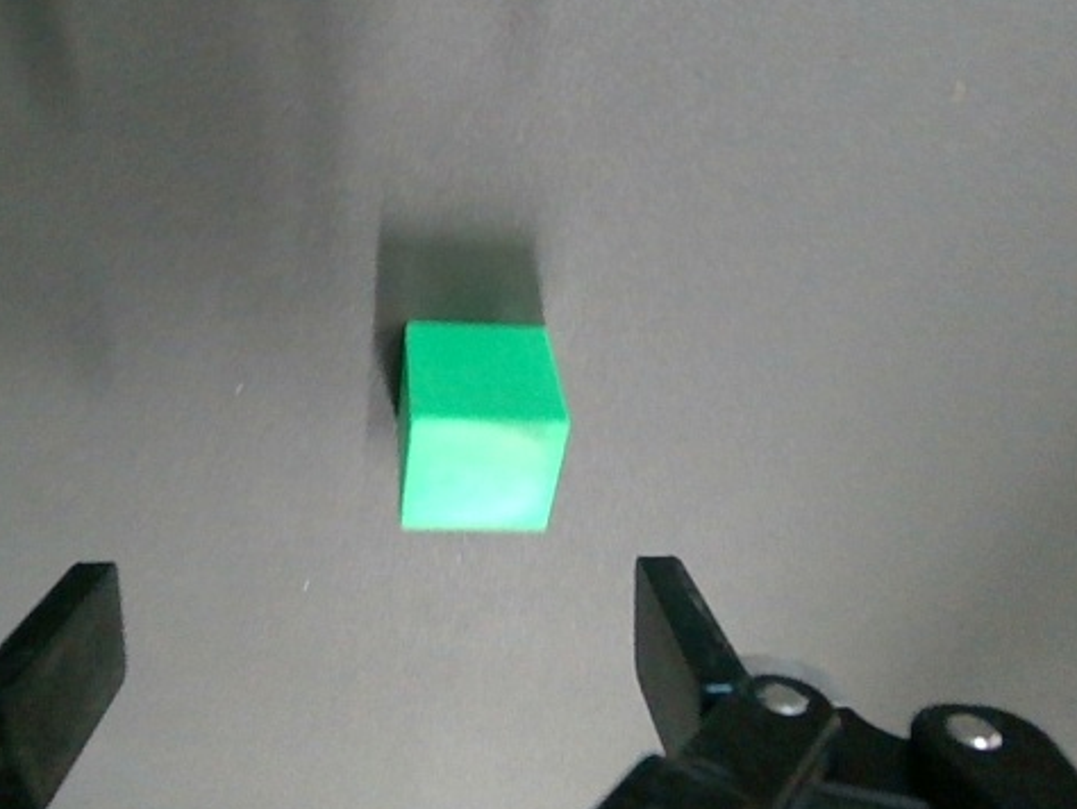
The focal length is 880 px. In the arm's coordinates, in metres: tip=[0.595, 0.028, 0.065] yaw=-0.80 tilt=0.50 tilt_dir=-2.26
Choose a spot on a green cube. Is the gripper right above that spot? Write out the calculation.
Green cube: pixel (480, 423)
Spot straight below the gripper: (376, 378)
Gap right in the picture ≈ 0.022 m
Gap up in the picture ≈ 0.013 m (measured in the arm's xy plane; from this camera angle, the point appears below the landing spot)
Picture right, in the arm's axes = (cos(yaw), sin(yaw)) = (cos(-0.80), sin(-0.80)) = (0.697, -0.717)
Picture up, in the arm's axes = (-sin(yaw), cos(yaw)) = (0.717, 0.697)
Move = gap right · picture right + gap up · picture up = 0.022 · (0.697, -0.717) + 0.013 · (0.717, 0.697) = (0.025, -0.007) m
Goal = tip + move = (0.595, 0.028) + (0.025, -0.007) = (0.620, 0.021) m
Distance to move = √(0.025² + (-0.007)²) = 0.026 m
Lined up (within 0.02 m)? 0.026 ≥ 0.02, so no
